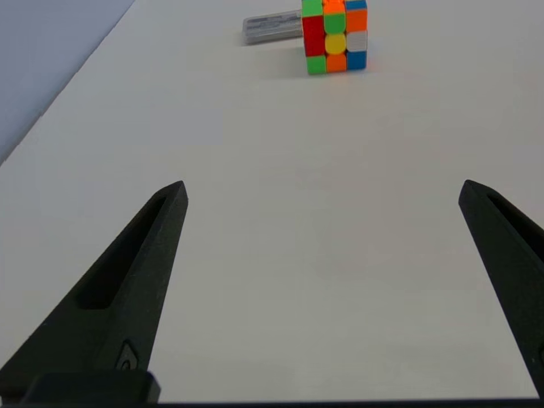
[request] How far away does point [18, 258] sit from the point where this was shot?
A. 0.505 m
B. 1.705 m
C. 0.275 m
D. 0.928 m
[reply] C. 0.275 m
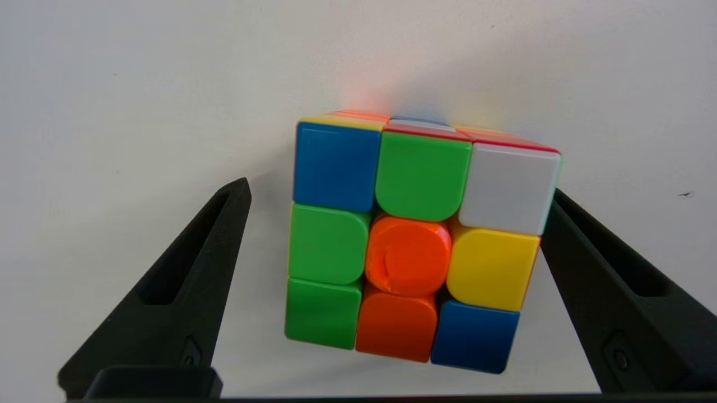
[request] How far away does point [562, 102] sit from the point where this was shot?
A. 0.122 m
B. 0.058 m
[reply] A. 0.122 m
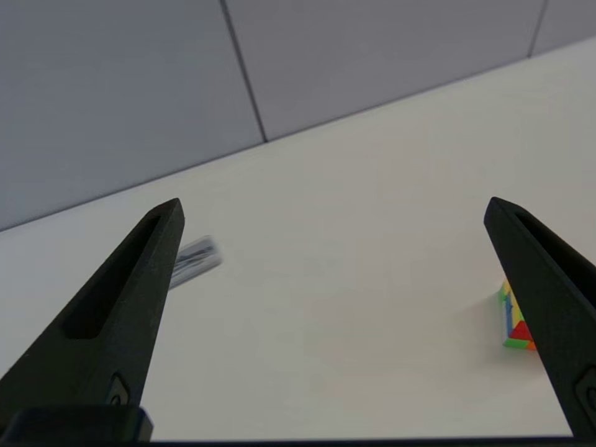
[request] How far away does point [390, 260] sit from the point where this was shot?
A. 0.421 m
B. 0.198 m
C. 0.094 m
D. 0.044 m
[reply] A. 0.421 m
